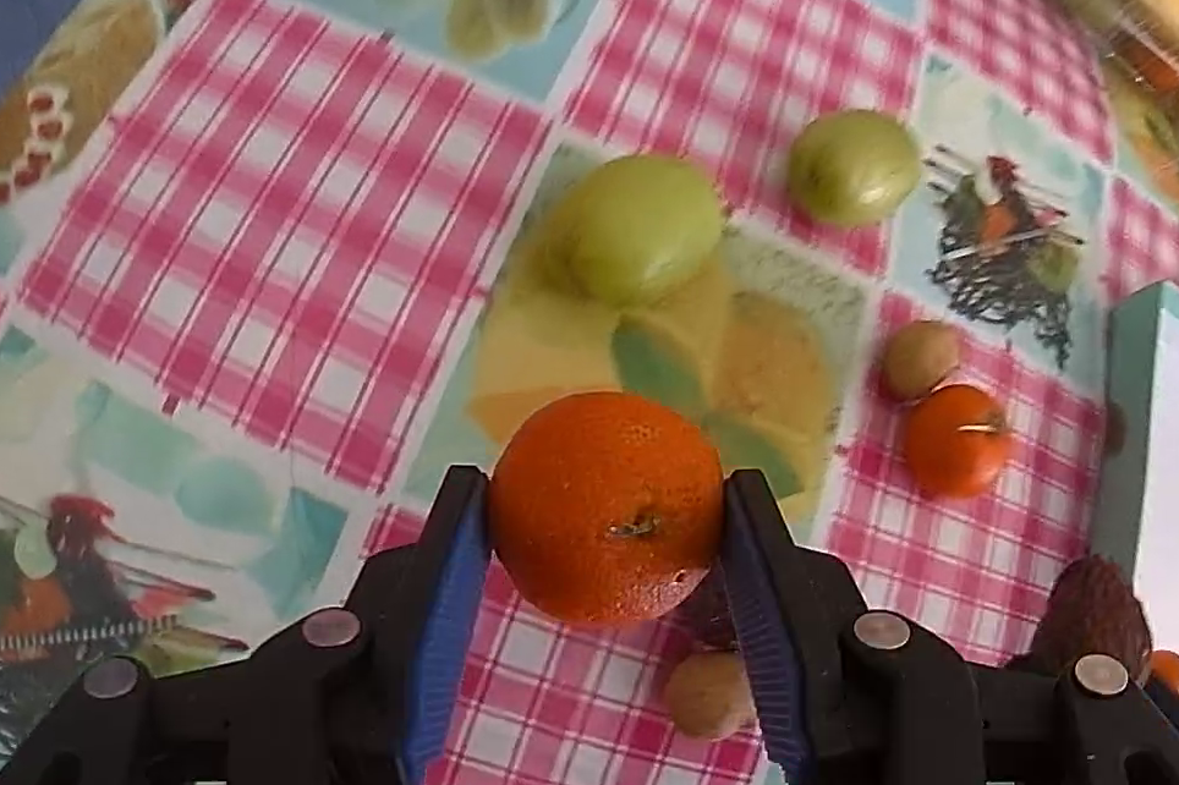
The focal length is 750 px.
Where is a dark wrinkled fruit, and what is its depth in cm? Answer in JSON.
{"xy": [1096, 611], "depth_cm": 14.3}
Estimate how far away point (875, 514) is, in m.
0.215
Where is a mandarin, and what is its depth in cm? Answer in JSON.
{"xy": [607, 506], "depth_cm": 10.4}
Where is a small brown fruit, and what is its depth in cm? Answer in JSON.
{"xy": [708, 700], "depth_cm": 16.2}
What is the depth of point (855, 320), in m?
0.237
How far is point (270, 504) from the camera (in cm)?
17.1
